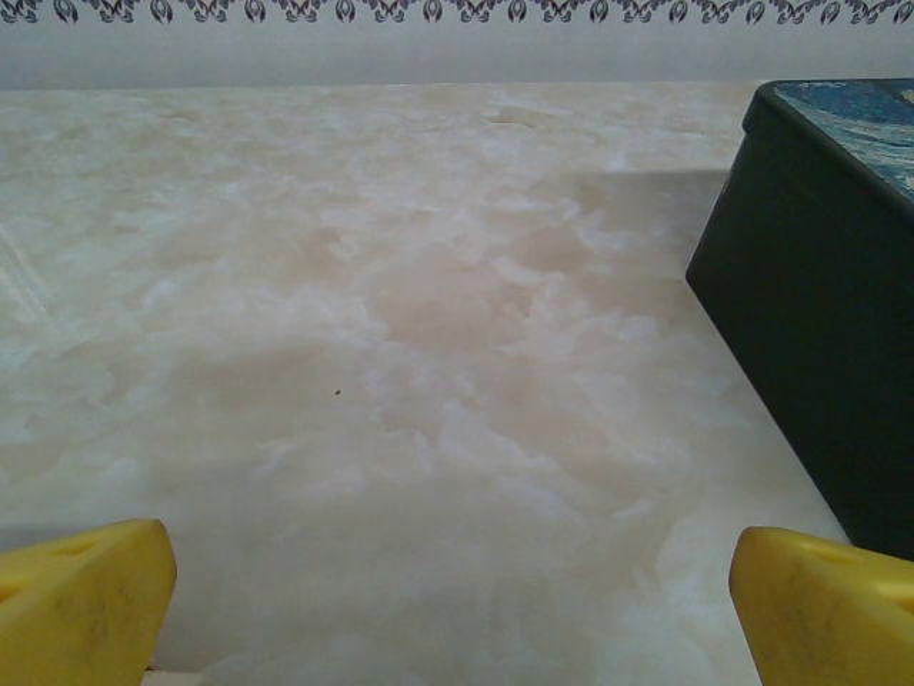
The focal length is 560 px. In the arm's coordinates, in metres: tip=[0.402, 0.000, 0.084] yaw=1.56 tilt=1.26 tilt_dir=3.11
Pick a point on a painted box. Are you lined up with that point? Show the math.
Painted box: pixel (829, 313)
Where the gripper would land if it went straight down: (434, 680)
Gap right in the picture ~ 0.120 m
Gap up in the picture ~ 0.091 m
Picture right, in the arm's axes = (cos(yaw), sin(yaw)) = (cos(1.56), sin(1.56)) = (0.011, 1.000)
Picture up, in the arm's axes = (-sin(yaw), cos(yaw)) = (-1.000, 0.011)
Move = gap right * picture right + gap up * picture up = 0.120 * (0.011, 1.000) + 0.091 * (-1.000, 0.011) = (-0.090, 0.121) m
New position = tip + move = (0.402, 0.000) + (-0.090, 0.121) = (0.312, 0.121) m
Length of the move = sqrt((-0.090)**2 + 0.121**2) = 0.151 m
Lined up (within 0.02 m)? 0.151 >= 0.02, so no
